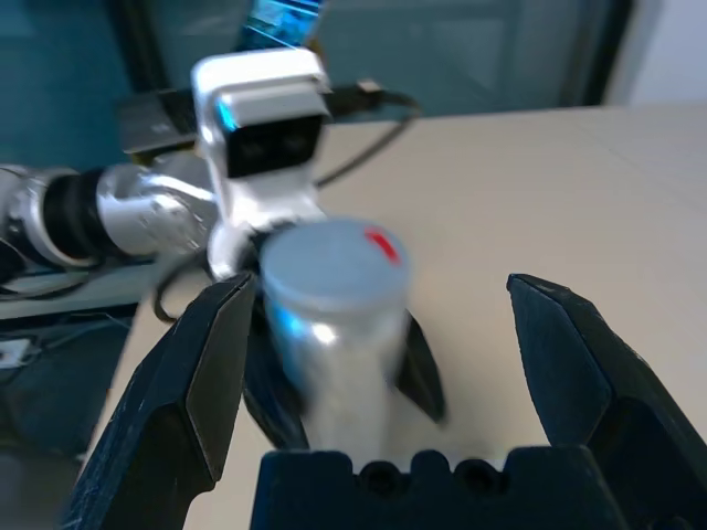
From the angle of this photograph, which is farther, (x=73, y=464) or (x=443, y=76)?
(x=443, y=76)

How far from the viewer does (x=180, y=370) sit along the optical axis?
82mm

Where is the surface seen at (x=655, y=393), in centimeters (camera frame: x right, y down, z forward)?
(5.4, 2.3, 7.5)

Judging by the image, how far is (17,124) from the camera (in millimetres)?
1235

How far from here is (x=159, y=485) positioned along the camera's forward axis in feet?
0.24

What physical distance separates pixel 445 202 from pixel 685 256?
24.2 centimetres

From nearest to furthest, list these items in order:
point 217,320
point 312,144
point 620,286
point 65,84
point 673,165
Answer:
point 217,320
point 312,144
point 620,286
point 673,165
point 65,84

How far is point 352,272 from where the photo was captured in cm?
15.3

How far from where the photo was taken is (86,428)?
1183 millimetres

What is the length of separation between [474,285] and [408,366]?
22.9 centimetres

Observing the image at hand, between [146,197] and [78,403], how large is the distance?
1245 millimetres

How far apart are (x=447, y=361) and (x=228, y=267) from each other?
187 millimetres

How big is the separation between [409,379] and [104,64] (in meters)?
1.33

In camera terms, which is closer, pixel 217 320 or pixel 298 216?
pixel 217 320

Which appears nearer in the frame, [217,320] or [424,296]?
[217,320]

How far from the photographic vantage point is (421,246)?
1.464ft

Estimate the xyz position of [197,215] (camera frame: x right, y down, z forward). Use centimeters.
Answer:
(-9.6, -3.1, 28.3)

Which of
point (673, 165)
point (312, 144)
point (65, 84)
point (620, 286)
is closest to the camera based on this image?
point (312, 144)

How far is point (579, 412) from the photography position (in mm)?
85

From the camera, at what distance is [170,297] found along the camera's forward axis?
0.41 meters

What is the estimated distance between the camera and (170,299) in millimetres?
402

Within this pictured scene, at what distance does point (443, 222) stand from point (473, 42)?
103.3 centimetres

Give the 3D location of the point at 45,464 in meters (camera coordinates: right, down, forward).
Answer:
(-0.317, 0.213, 0.459)
